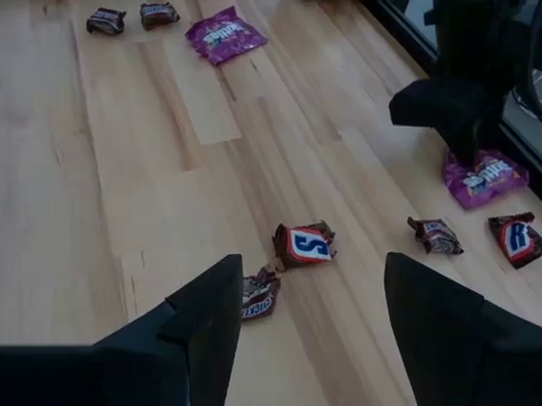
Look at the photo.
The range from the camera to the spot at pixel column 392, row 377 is 25 centimetres.
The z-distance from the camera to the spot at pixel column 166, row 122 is 36 centimetres.
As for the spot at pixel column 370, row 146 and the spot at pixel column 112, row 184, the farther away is the spot at pixel column 370, row 146.
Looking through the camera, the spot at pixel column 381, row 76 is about 44 centimetres away.
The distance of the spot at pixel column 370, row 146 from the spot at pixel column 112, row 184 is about 25 centimetres.
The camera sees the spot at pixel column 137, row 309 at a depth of 26 centimetres.
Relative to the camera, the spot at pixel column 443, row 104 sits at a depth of 29 centimetres.
